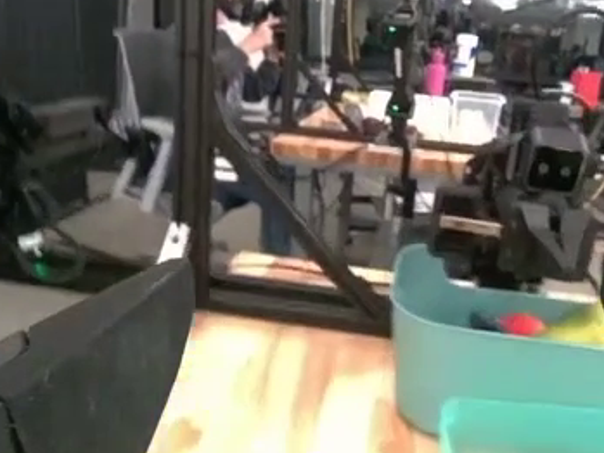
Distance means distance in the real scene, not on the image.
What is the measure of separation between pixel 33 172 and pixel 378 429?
0.509 meters

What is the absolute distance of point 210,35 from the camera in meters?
0.589

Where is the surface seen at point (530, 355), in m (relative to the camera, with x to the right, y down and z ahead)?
(0.176, 0.099, 0.423)

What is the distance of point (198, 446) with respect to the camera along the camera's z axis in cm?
48.1

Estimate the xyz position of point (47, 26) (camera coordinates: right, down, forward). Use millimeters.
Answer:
(-1342, -1065, 3051)

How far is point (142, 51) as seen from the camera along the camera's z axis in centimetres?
238.7

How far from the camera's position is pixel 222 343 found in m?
0.629

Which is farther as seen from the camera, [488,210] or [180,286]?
[488,210]

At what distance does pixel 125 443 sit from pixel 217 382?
1.616 feet

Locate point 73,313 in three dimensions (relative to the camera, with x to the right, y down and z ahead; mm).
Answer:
(-32, 12, 84)

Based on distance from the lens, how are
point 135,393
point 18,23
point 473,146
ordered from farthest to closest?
point 18,23
point 473,146
point 135,393

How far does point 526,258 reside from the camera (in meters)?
0.421

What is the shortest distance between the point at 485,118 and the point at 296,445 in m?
1.698

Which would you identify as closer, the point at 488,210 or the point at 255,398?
the point at 488,210

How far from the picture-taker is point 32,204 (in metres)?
0.715

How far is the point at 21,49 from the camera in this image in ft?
9.532

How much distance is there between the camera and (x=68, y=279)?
732 millimetres

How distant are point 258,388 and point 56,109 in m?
0.447

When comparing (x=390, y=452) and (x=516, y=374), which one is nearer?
(x=516, y=374)

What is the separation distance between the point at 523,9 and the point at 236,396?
4.477 m

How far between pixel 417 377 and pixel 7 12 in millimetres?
2993

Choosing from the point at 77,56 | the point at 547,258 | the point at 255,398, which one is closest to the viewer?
the point at 547,258

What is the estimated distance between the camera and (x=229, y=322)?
67.5 centimetres
